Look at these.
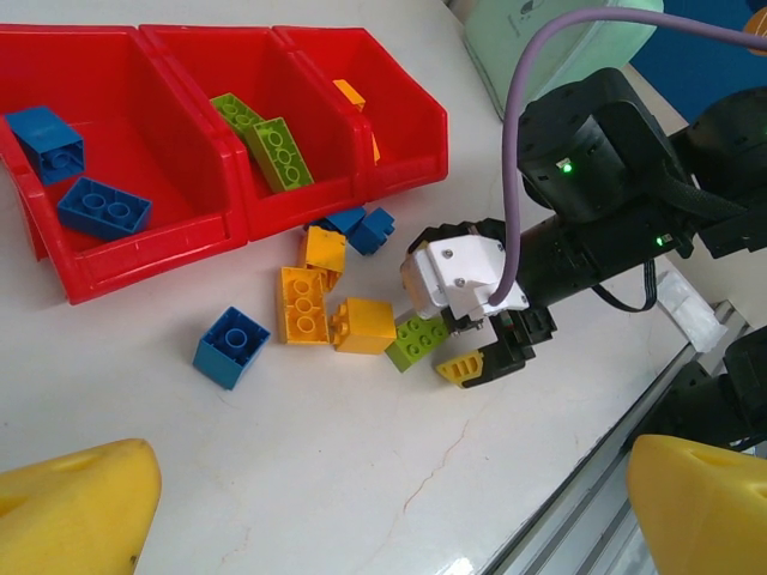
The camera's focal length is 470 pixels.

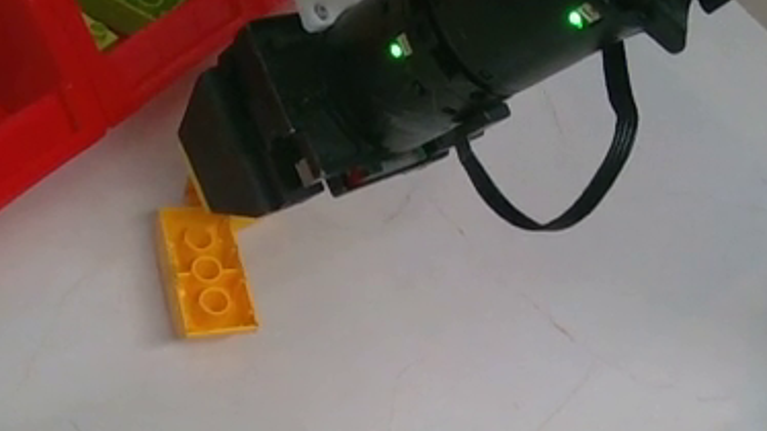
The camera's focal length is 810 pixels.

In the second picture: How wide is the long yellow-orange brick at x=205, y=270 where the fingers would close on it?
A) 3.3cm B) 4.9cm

A

